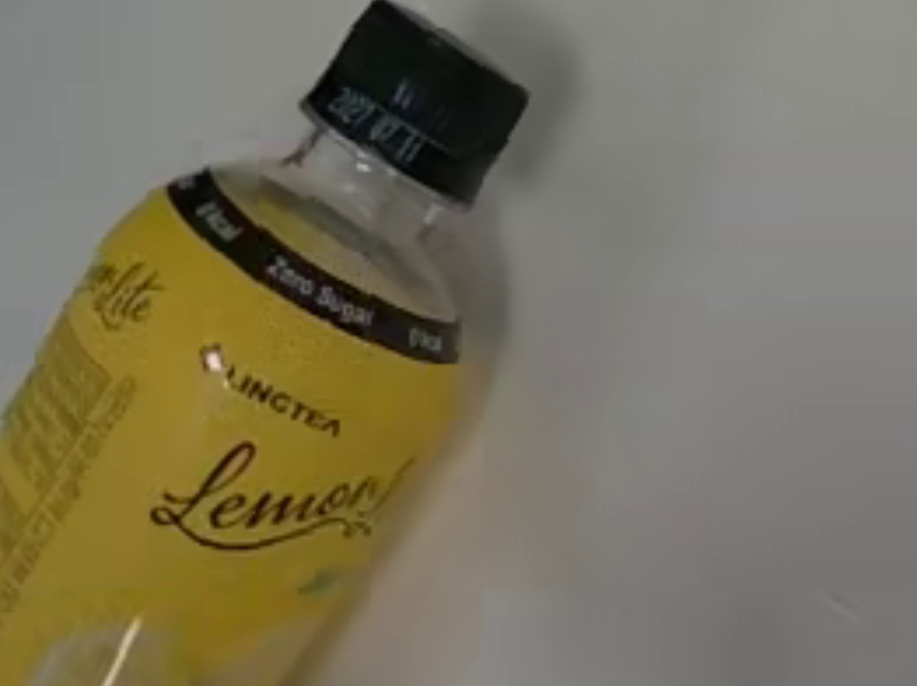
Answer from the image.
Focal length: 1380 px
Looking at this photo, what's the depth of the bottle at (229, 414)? 20.4 cm
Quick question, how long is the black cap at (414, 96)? 2.9 cm
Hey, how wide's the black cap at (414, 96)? 2.1 cm
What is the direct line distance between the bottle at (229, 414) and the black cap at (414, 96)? 5.6 cm
